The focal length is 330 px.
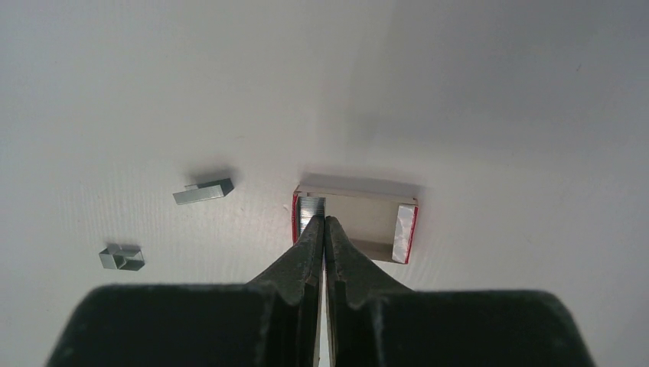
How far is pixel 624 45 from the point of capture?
0.448 feet

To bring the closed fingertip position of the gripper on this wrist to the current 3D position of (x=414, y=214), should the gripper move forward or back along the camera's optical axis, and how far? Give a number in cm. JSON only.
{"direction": "forward", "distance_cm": 3.1}

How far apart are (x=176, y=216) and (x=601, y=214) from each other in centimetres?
24.5

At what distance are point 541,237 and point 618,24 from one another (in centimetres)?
10.2

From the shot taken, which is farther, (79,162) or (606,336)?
(79,162)

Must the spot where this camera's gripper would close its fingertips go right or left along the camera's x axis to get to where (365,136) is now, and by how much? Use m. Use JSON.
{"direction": "right", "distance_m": 0.022}

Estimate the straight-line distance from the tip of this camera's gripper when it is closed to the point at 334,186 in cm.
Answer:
4.2

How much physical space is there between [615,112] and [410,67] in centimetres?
9.3

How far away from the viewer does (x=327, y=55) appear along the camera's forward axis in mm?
162

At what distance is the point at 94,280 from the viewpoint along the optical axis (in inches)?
10.20

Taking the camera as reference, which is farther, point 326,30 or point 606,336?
point 606,336

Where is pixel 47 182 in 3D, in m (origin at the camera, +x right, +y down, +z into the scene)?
(-0.199, -0.001, 0.231)

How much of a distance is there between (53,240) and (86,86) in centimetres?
13.4

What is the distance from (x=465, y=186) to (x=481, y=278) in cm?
5.9

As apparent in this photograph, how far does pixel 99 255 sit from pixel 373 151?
0.695ft

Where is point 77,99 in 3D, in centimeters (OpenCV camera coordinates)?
(-15.4, -5.2, 20.1)

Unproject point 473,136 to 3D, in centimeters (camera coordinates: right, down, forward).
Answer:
(7.2, -2.3, 16.2)

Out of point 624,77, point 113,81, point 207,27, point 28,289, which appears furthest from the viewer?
point 28,289

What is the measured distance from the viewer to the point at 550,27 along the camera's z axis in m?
0.14

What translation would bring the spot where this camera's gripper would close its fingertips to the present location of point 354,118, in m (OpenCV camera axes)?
(0.016, -0.051, 0.022)

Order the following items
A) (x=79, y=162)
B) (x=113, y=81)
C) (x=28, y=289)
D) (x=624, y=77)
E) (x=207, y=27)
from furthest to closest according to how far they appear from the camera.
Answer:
(x=28, y=289) → (x=79, y=162) → (x=113, y=81) → (x=207, y=27) → (x=624, y=77)

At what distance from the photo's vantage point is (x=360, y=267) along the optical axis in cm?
8.7

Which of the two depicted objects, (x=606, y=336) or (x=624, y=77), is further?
(x=606, y=336)

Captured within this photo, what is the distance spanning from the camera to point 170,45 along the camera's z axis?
17.6 cm

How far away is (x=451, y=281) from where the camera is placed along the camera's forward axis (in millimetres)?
195

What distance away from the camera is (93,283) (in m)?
0.26

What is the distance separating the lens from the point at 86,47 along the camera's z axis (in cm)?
18.7
